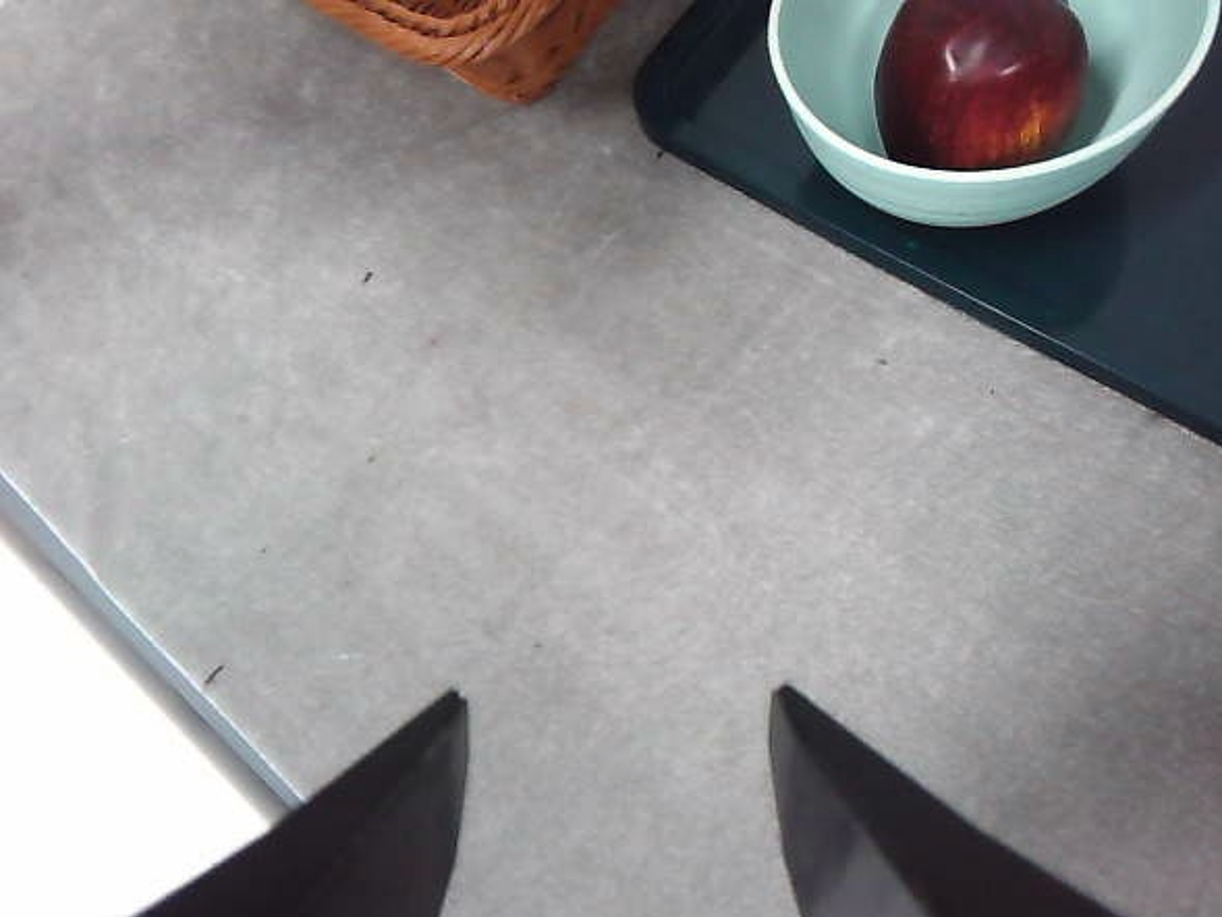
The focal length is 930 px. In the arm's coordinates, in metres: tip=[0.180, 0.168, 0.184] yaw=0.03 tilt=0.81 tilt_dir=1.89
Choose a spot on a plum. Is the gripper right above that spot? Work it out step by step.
Plum: pixel (982, 79)
Going straight down, the gripper lands at: (779, 813)
Offset right in the image: about 0.076 m
Offset up in the image: about 0.191 m
Image right, in the arm's axes = (cos(yaw), sin(yaw)) = (cos(0.03), sin(0.03)) = (1.000, 0.030)
Image up, in the arm's axes = (-sin(yaw), cos(yaw)) = (-0.030, 1.000)
Move = offset right * image right + offset up * image up = 0.076 * (1.000, 0.030) + 0.191 * (-0.030, 1.000) = (0.070, 0.193) m
Goal = tip + move = (0.180, 0.168) + (0.070, 0.193) = (0.250, 0.361) m
Distance to move = sqrt(0.070^2 + 0.193^2) = 0.205 m
Lined up (within 0.02 m)? 0.205 >= 0.02, so no
